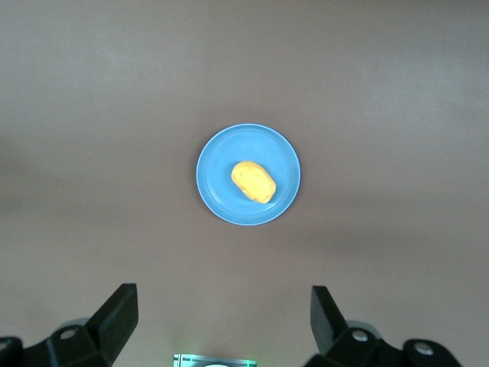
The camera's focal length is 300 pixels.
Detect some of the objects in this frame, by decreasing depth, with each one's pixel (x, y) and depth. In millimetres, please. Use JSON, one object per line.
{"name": "blue plate", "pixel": [262, 144], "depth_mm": 564}
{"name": "yellow potato", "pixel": [255, 183], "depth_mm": 540}

